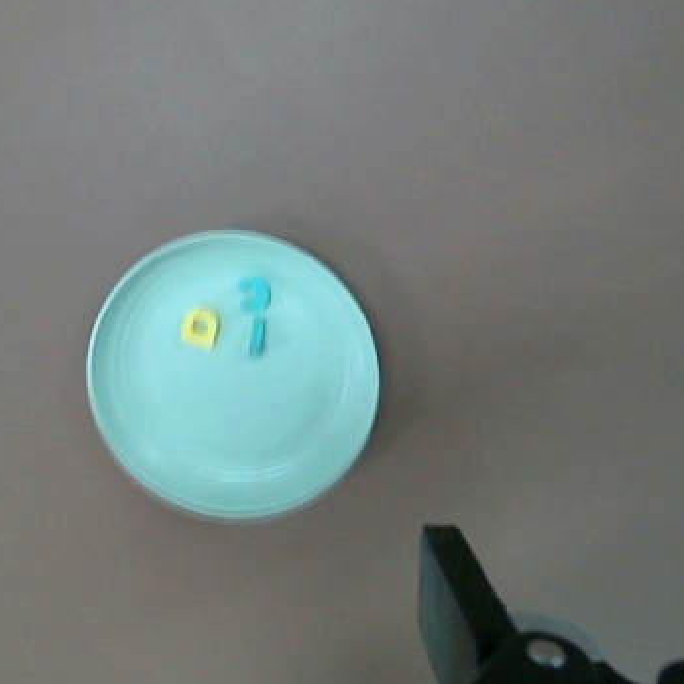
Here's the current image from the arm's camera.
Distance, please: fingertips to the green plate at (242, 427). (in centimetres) 37.9 centimetres from the fingertips.
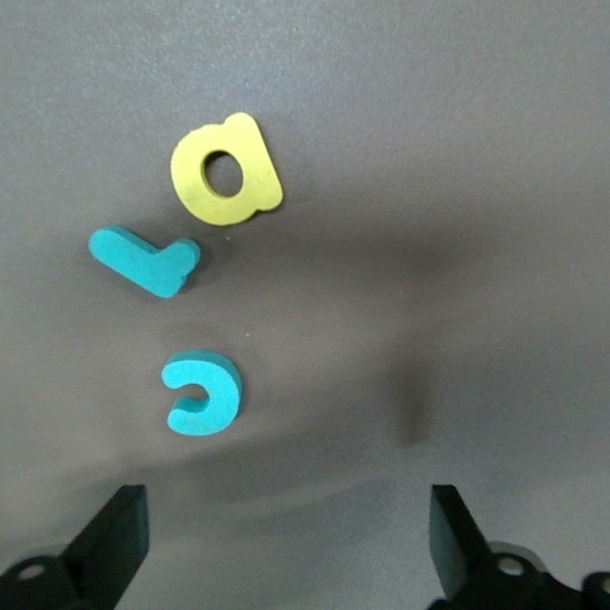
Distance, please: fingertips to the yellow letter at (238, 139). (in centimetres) 11.3 centimetres from the fingertips.
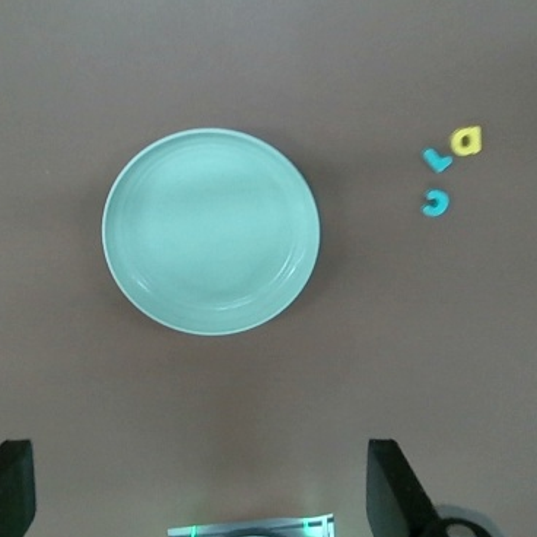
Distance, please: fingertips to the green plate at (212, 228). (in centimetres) 38.0 centimetres from the fingertips.
